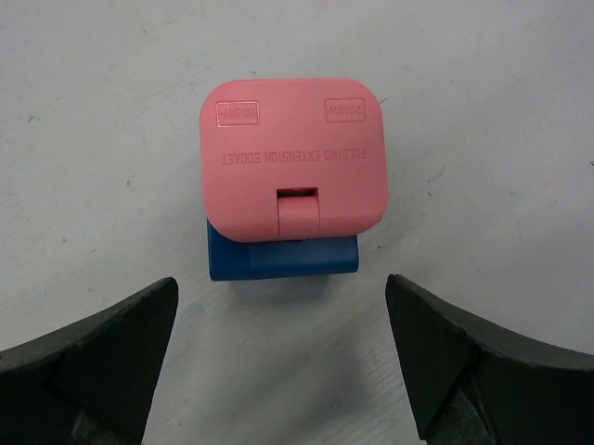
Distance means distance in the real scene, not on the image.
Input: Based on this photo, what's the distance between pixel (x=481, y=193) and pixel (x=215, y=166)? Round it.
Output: 17 cm.
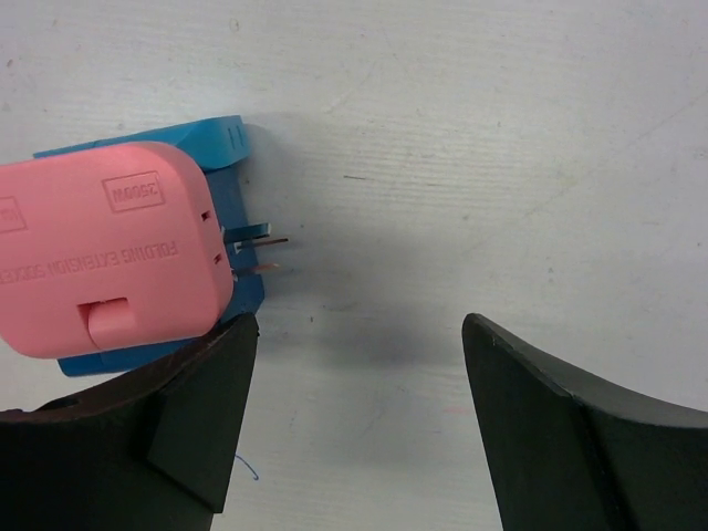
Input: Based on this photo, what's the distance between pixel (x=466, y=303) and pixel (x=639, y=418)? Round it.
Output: 13 cm.
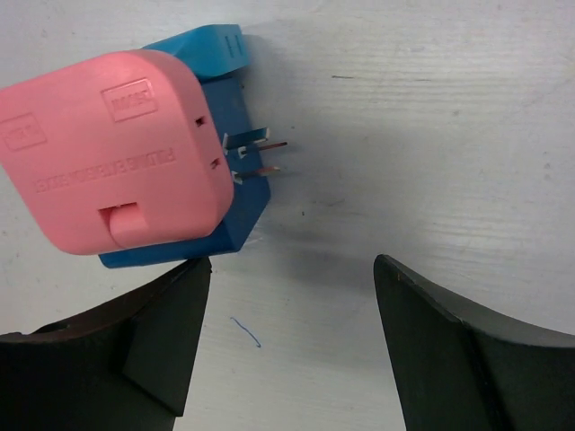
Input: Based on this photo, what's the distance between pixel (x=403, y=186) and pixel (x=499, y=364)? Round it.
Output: 11 cm.
